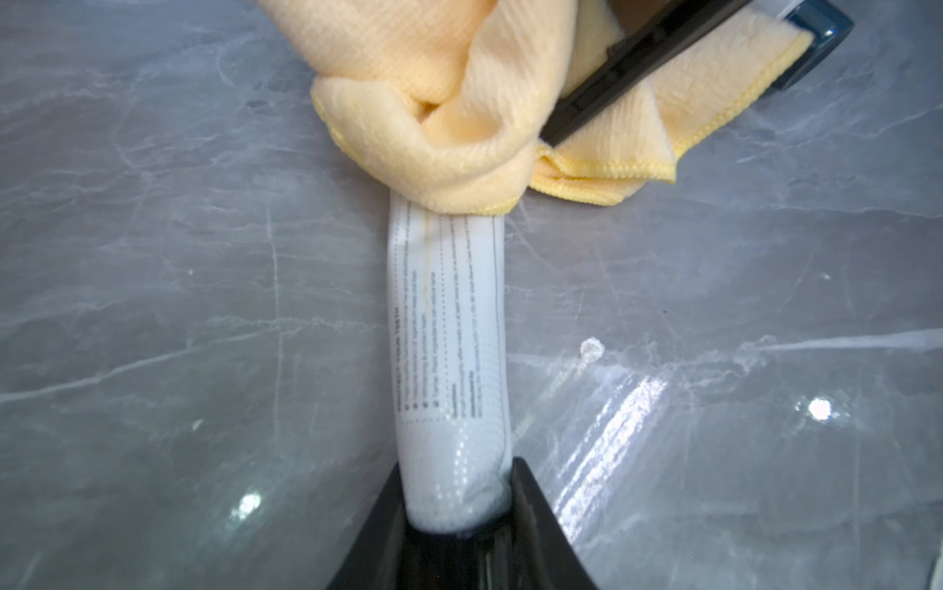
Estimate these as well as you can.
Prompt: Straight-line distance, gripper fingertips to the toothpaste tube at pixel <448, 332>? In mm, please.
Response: 40 millimeters

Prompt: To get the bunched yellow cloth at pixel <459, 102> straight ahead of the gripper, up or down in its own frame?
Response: up

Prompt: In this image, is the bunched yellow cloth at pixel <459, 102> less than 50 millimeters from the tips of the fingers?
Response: no

